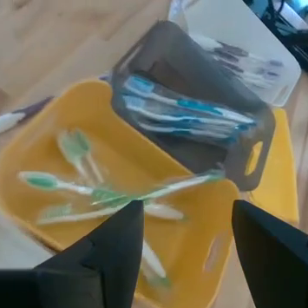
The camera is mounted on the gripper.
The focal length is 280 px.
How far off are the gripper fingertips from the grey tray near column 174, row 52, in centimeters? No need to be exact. Approximately 31 cm.
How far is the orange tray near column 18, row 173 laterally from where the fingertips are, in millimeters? 134 mm left or so.
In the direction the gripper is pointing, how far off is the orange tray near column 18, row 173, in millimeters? 116 mm from the fingertips.
